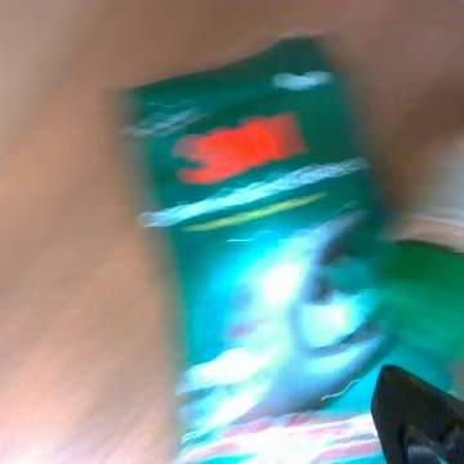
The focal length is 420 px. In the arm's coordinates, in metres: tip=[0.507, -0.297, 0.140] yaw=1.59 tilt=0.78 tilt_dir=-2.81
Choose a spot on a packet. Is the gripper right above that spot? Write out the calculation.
Packet: at (266, 212)
Where the gripper would land: (246, 373)
Error right in the picture ≈ 0.016 m
Error up in the picture ≈ 0.088 m
Picture right, in the arm's axes = (cos(yaw), sin(yaw)) = (cos(1.59), sin(1.59)) = (-0.019, 1.000)
Picture up, in the arm's axes = (-sin(yaw), cos(yaw)) = (-1.000, -0.019)
Move = error right × picture right + error up × picture up = 0.016 × (-0.019, 1.000) + 0.088 × (-1.000, -0.019) = (-0.088, 0.014) m
New position = tip + move = (0.507, -0.297) + (-0.088, 0.014) = (0.419, -0.283) m
Length of the move = √((-0.088)² + 0.014²) = 0.089 m
Lined up (within 0.02 m)? 0.089 ≥ 0.02, so no
